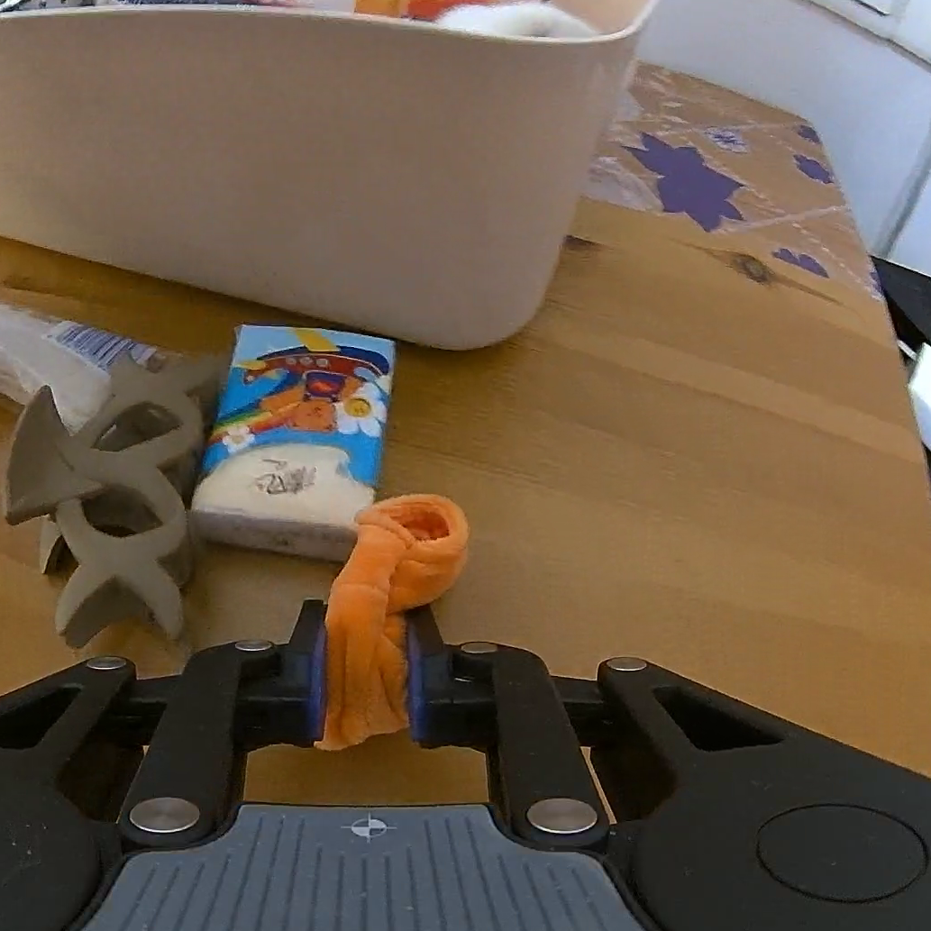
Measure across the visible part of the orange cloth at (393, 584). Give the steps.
Real size ≈ 5.1 cm
Opposite edges: (336, 749), (425, 495)
Size in pixels = √((425 - 336)² + (749 - 495)²) = 269 px
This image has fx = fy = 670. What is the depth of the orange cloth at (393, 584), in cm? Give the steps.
Distance = focal length · real size / size in pixels = 670 · 5.1 / 269 = 12.7 cm
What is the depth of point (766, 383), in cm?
21.8
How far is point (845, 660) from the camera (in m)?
0.16
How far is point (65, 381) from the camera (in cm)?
18.0
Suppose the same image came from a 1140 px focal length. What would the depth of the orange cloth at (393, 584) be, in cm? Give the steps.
Distance = focal length · real size / size in pixels = 1140 · 5.1 / 269 = 21.6 cm
